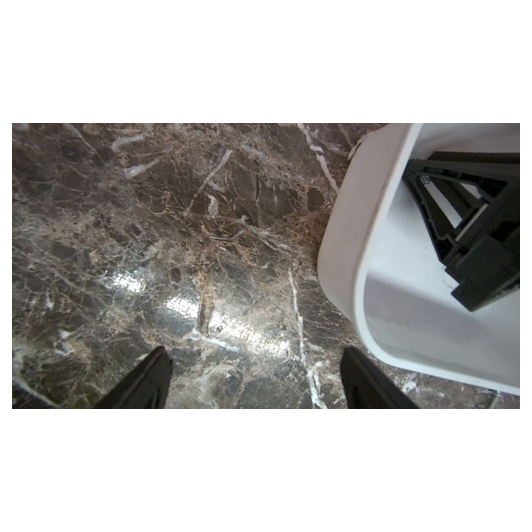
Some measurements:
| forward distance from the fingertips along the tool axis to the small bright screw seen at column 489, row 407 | 0.087 m |
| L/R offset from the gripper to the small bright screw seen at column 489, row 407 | 0.295 m right |
